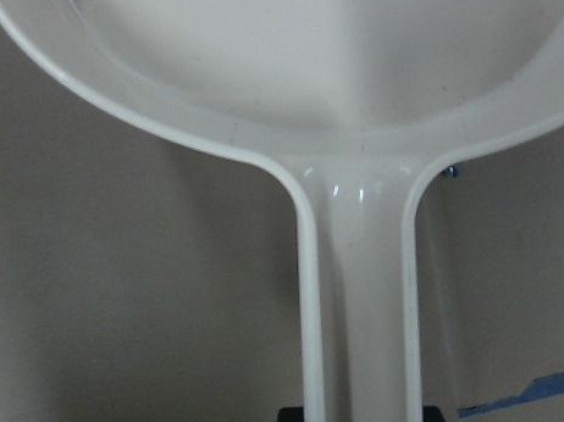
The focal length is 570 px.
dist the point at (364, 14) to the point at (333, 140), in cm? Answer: Around 5.3 cm.
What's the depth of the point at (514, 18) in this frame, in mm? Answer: 210 mm, roughly.
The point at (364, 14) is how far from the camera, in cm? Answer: Its depth is about 21.6 cm.
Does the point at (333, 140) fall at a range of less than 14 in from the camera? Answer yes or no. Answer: yes
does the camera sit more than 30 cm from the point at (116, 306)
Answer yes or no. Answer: no
